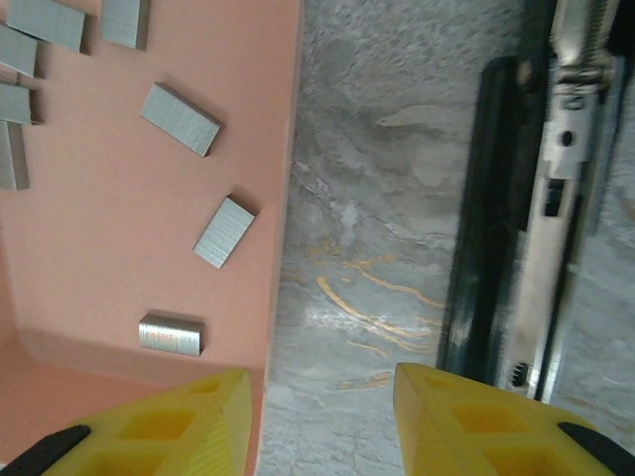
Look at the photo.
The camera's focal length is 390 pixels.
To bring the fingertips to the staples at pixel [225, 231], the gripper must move 0.034 m to the left, 0.015 m up and 0.058 m forward.
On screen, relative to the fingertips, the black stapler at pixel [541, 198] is higher.
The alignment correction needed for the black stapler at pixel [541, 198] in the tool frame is 0.059 m to the right and 0.038 m up.
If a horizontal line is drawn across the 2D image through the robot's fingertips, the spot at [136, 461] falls below it.
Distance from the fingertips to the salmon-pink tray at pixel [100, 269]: 0.112 m.
